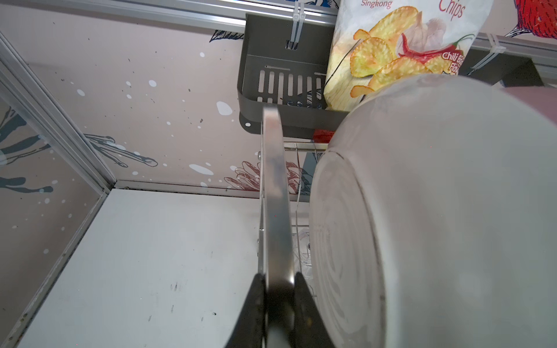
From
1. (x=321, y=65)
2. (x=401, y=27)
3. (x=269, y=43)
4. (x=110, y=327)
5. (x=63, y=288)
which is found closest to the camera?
(x=401, y=27)

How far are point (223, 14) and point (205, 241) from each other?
42.9 cm

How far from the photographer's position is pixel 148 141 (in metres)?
0.473

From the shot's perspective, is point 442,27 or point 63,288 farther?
point 63,288

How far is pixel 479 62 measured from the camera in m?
0.281

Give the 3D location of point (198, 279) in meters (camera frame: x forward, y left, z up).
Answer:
(0.427, 0.171, -0.225)

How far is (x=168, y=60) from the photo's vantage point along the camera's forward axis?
342mm

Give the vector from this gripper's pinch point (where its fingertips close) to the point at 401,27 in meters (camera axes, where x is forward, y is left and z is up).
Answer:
(0.112, -0.132, 0.191)

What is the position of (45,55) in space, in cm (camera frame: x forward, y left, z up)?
(32.9, 39.1, 18.0)

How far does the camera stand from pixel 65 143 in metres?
0.435

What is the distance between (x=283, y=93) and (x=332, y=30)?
0.096 m

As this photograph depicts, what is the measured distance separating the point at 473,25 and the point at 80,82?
60.4 cm

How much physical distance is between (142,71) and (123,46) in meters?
0.040

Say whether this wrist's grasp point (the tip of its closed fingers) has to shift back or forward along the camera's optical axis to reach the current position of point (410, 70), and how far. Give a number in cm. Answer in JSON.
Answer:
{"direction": "forward", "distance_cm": 12.9}

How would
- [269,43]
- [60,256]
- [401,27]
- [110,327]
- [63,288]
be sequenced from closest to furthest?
[401,27] < [269,43] < [110,327] < [63,288] < [60,256]

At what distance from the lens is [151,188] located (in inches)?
21.96

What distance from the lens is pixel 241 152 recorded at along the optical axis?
50.3 centimetres

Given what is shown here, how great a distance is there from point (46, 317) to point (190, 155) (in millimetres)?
383

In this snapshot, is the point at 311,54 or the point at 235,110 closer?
the point at 311,54

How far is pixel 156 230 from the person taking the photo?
479mm

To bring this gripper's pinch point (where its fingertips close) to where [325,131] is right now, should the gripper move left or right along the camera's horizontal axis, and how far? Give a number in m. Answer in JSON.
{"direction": "right", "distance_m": 0.062}

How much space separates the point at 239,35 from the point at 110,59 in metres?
0.230

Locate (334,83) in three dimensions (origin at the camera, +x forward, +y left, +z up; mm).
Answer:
(243, -71, 100)

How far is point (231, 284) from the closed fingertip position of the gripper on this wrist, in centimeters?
39.7

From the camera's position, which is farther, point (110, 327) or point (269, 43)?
point (110, 327)

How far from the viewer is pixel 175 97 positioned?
1.291ft

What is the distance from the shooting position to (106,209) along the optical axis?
49.5cm
